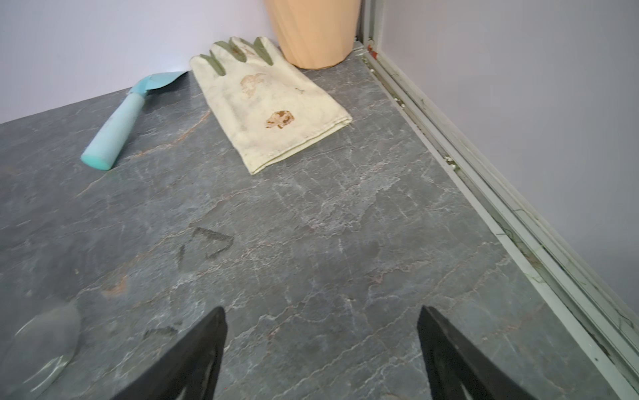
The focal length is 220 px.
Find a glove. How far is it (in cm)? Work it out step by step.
Position in the image: (274, 111)
Edge pixels: (219, 122), (300, 72)
Size in pixels = sqrt((300 - 219)**2 + (122 - 72)**2) = 95 px
Physical size ~ 12.7 cm
Distance from the camera = focal length * physical size / size in pixels = 220 * 12.7 / 95 = 29.4 cm
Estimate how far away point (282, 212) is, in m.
0.215
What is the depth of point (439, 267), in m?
0.177
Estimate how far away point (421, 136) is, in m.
0.253
